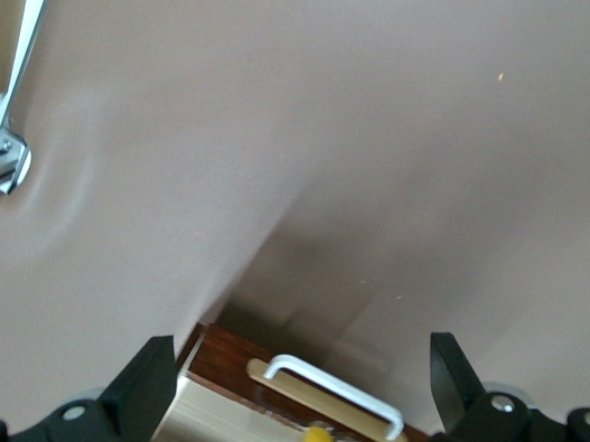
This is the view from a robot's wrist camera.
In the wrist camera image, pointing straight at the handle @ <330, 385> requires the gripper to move down.
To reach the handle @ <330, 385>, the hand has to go right.
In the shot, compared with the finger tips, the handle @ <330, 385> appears lower.
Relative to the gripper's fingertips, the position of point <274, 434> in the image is lower.
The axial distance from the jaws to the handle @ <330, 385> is 11.3 inches.
